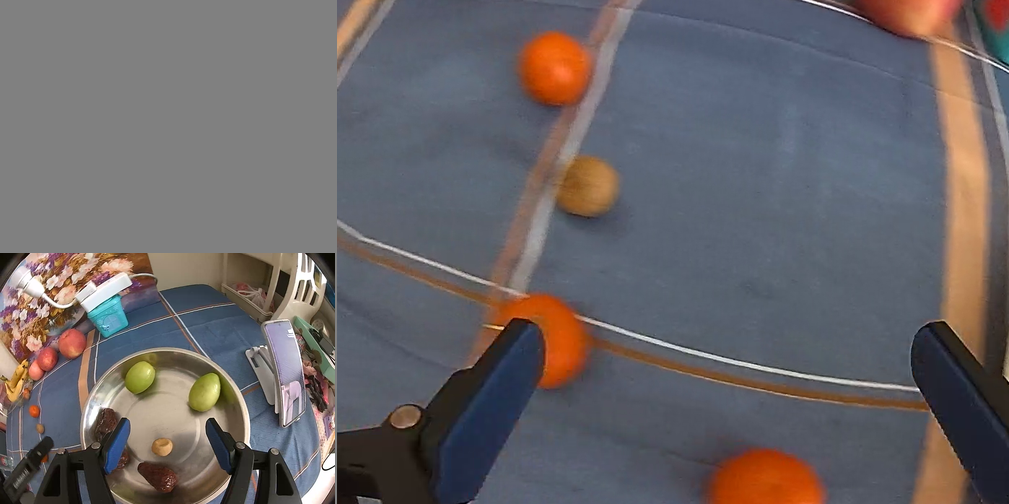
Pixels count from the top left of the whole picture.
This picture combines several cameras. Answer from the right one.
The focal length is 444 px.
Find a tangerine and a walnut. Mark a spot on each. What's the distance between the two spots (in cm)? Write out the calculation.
Tangerine: pixel (765, 498), depth ≈ 12.3 cm
Walnut: pixel (587, 186), depth ≈ 17.8 cm
Difference across the image ≈ 12.7 cm
Depth difference = 17.8 - 12.3 = 5.5 cm
Straight-line distance = √(difference across the image² + depth difference²) = √(12.7² + 5.5²) = 13.8 cm
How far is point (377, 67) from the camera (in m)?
0.216
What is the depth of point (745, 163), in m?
0.209
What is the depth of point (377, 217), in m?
0.176
